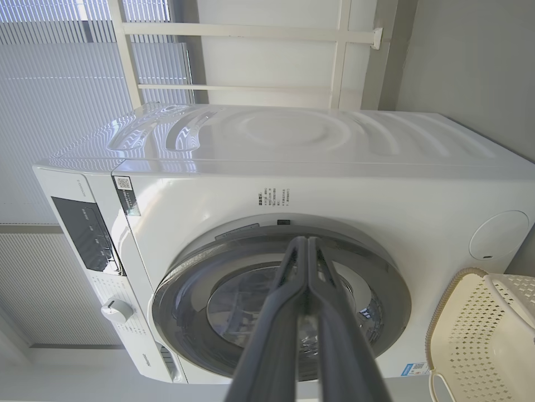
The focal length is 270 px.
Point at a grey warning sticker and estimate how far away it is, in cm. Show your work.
Pixel: (122, 180)
Endpoints: (121, 176), (132, 216)
Apparent size = √((132 − 121)² + (216 − 176)²) = 41 px
Actual size ≈ 6.0 cm
Depth = focal length × actual size / apparent size = 270 × 6.0 / 41 = 39.5 cm
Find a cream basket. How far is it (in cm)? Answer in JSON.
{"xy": [518, 348], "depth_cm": 49.6}
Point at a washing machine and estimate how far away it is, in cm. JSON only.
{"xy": [186, 191], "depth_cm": 37.9}
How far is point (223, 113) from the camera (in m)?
0.605
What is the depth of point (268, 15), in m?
0.935
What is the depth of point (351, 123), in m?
0.591
